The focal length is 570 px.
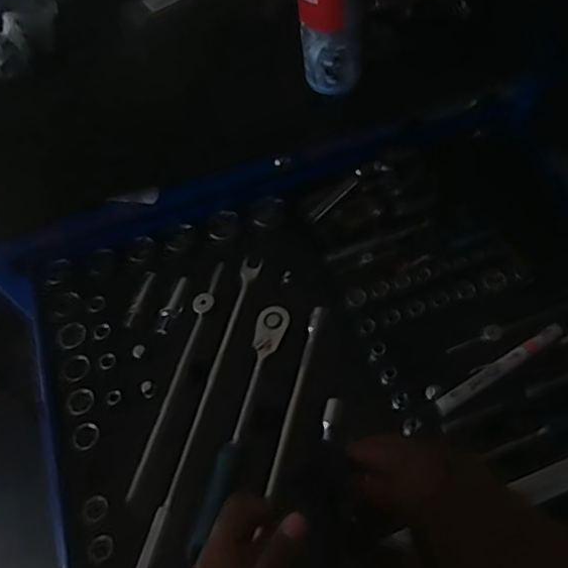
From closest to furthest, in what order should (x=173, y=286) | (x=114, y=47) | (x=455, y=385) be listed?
1. (x=455, y=385)
2. (x=173, y=286)
3. (x=114, y=47)

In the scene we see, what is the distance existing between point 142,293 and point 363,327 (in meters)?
0.23

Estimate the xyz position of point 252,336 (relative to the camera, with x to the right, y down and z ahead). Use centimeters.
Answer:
(-3.1, 5.3, 58.0)

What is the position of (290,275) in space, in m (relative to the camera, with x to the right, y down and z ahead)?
(0.007, -0.009, 0.611)

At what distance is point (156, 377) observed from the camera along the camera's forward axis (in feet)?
1.84

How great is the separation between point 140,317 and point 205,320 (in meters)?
0.07

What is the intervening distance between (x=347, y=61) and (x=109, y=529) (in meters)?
0.50

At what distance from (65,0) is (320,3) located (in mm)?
401

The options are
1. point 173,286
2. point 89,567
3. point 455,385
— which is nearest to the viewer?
point 89,567

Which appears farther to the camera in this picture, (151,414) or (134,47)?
(134,47)

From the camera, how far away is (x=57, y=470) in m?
0.52

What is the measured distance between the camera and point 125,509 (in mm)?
506

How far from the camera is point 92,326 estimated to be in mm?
586

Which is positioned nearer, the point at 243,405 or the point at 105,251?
the point at 243,405

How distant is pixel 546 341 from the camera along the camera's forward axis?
20.67 inches

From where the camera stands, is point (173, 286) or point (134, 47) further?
point (134, 47)

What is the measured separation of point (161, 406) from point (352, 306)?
0.682ft

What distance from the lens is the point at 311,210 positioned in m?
0.63

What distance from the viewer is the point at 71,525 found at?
49.1cm

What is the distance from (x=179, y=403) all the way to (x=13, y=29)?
1.507 feet

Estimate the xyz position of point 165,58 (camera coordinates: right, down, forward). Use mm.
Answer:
(-160, -308, 764)

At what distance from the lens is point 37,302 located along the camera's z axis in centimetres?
60.6

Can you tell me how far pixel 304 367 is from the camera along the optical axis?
0.56 meters
